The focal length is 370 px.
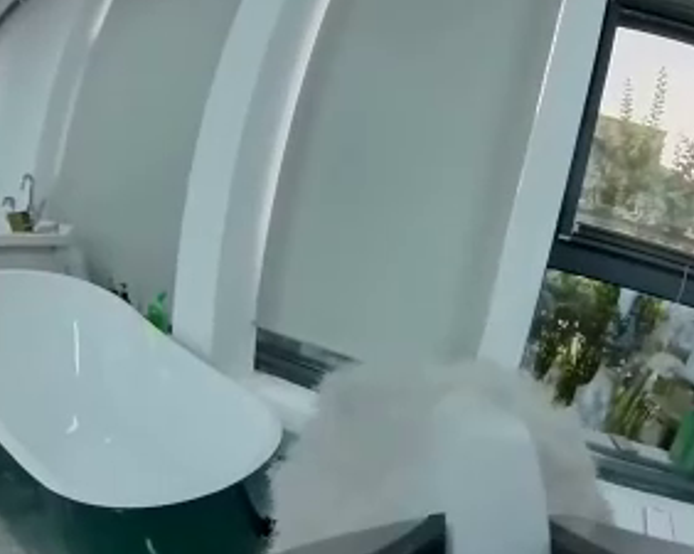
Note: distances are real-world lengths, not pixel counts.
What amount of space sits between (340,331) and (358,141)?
1.797 ft

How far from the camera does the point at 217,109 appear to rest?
1.157 meters

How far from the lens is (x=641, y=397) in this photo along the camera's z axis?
3.145 feet

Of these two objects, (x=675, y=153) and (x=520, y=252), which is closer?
(x=520, y=252)

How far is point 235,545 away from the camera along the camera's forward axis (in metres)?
0.733

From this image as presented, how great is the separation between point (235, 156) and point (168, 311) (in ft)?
2.143

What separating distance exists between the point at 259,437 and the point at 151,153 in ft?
4.181

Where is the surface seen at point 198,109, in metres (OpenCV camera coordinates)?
(-0.574, -0.620, 1.414)

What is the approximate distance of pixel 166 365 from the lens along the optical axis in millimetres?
1124

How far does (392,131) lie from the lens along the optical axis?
3.393 ft

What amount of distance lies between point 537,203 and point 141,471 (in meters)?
1.077

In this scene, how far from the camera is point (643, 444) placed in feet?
3.113

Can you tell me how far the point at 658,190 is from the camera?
0.823 meters

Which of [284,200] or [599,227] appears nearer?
[599,227]

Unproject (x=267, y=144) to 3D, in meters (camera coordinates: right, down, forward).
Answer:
(-0.252, -0.402, 1.178)

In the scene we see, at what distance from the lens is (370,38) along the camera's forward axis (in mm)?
1086

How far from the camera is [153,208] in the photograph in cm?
152.5

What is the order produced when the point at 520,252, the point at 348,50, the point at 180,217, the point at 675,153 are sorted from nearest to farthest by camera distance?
1. the point at 520,252
2. the point at 675,153
3. the point at 348,50
4. the point at 180,217

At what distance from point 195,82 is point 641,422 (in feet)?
6.891

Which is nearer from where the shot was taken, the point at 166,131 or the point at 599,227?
the point at 599,227

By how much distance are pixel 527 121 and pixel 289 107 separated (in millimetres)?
733

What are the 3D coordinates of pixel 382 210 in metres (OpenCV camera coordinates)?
(0.093, -0.184, 1.042)

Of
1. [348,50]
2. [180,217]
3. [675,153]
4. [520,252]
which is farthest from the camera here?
[180,217]
